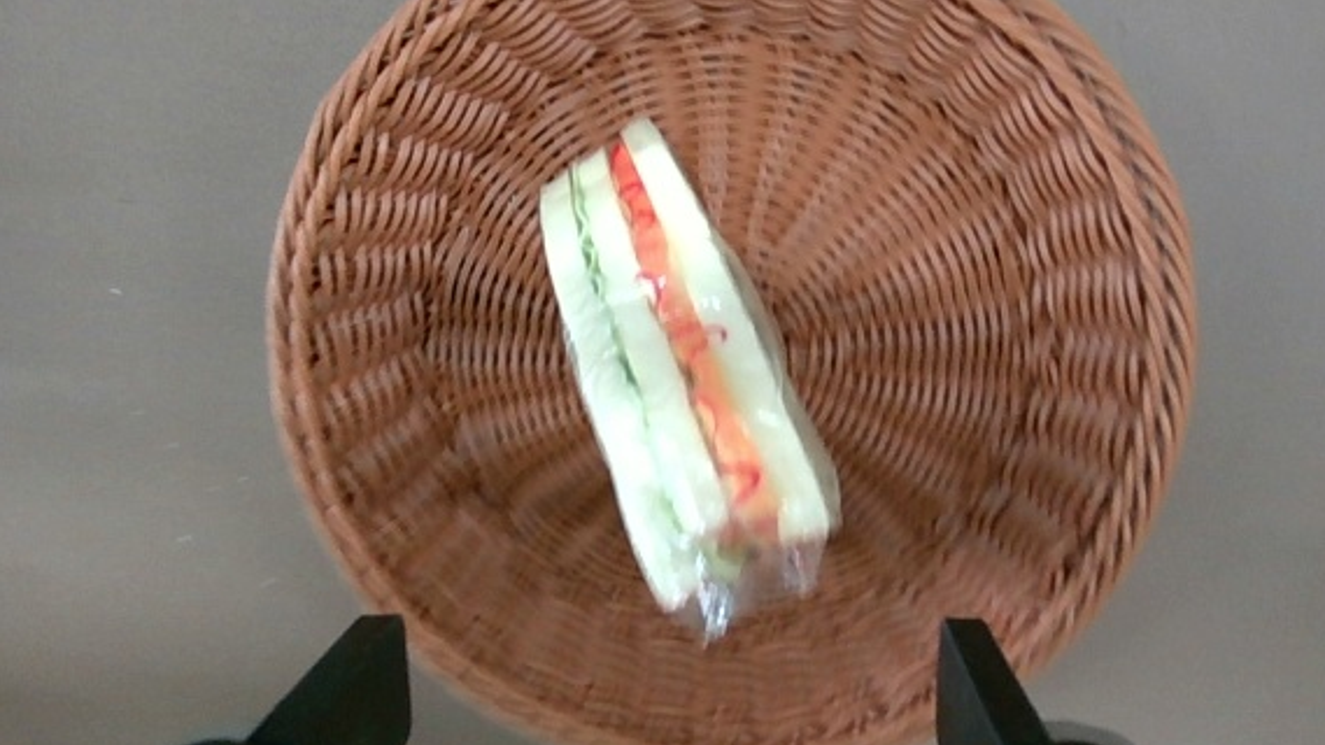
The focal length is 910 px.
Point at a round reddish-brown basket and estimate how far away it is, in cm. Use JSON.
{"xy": [976, 306], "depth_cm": 32.2}
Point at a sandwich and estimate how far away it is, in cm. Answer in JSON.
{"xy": [683, 369], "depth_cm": 23.8}
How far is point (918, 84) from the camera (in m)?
0.306
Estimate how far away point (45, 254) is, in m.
0.331
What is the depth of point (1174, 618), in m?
0.360
